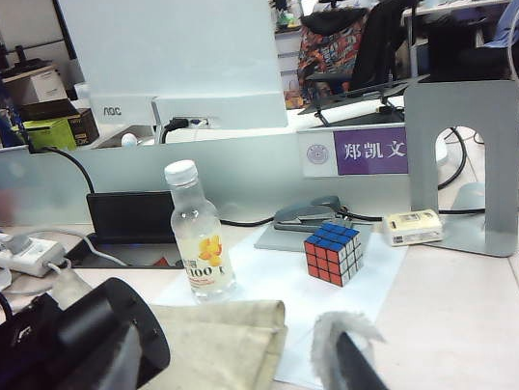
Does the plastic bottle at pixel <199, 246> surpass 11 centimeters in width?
no
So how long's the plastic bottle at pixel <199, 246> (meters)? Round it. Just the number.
0.20
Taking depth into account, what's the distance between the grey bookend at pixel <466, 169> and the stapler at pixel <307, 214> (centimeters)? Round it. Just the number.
35
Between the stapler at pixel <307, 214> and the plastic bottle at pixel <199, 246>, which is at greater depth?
stapler
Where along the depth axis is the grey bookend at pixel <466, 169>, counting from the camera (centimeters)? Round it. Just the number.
86
